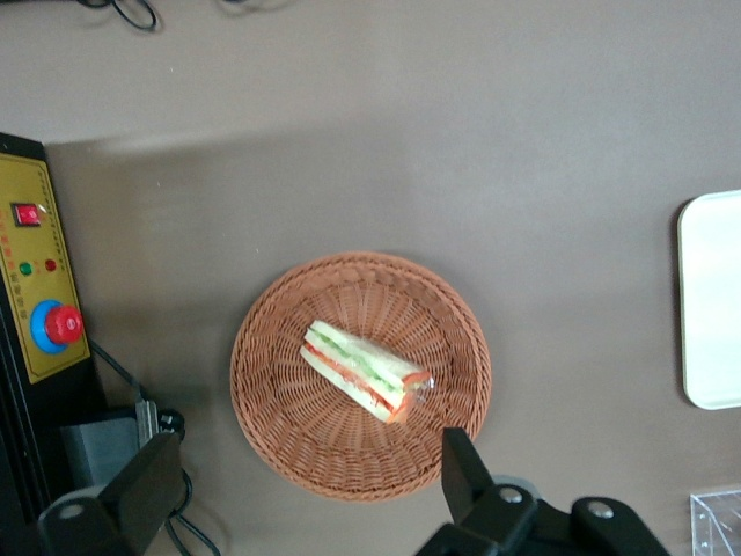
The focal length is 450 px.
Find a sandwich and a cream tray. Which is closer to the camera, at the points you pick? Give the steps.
Sandwich: pixel (365, 371), depth ≈ 46.0 cm
Cream tray: pixel (712, 301), depth ≈ 54.4 cm
Compare the depths: 46.0 < 54.4
Answer: sandwich
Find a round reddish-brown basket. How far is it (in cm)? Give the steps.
Position in the image: (349, 458)
Edge pixels: (272, 467), (446, 283)
Apparent size = √((446 − 272)² + (467 − 283)²) = 253 px
True size ≈ 28.9 cm
Distance from the camera = focal length × true size / apparent size = 450 × 28.9 / 253 = 51.4 cm
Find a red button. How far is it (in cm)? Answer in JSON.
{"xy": [65, 324], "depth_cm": 49.4}
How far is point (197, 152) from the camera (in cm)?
52.4
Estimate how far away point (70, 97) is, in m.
0.517
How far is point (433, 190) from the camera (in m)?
0.530
